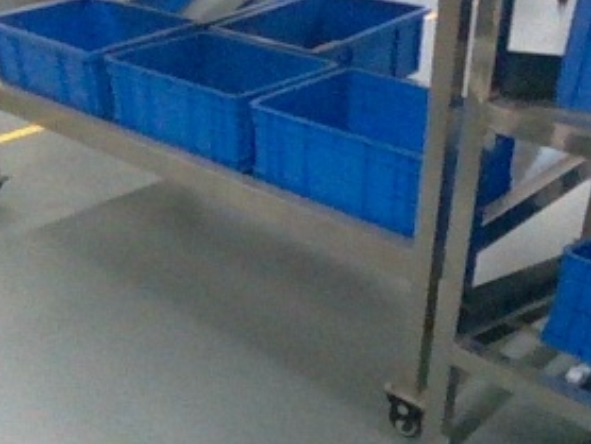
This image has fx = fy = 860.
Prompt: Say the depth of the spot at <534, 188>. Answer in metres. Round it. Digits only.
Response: 1.7

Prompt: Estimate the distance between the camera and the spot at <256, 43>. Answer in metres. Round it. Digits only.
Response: 2.0

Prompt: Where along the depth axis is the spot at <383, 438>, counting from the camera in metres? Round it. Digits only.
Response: 1.6

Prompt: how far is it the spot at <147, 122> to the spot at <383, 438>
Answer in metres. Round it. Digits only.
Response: 0.9

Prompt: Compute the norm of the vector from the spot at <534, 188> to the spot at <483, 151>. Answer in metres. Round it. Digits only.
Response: 0.5

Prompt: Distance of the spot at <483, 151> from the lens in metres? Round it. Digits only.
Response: 1.3

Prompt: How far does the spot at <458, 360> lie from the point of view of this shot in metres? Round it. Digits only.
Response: 1.4

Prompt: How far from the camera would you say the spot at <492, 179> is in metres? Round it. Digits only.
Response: 1.6

